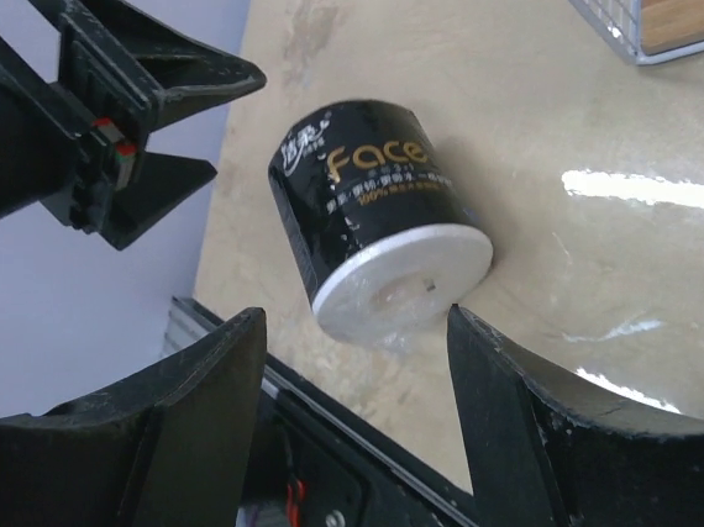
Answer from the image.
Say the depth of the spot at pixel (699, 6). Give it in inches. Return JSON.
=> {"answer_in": 7.9}
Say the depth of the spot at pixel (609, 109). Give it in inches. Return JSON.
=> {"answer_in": 9.3}
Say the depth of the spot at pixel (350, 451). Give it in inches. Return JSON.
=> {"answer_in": 13.7}
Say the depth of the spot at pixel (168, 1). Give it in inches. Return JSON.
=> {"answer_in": 21.0}
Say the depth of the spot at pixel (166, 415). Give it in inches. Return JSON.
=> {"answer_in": 3.0}
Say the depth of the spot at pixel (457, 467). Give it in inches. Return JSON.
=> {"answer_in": 11.2}
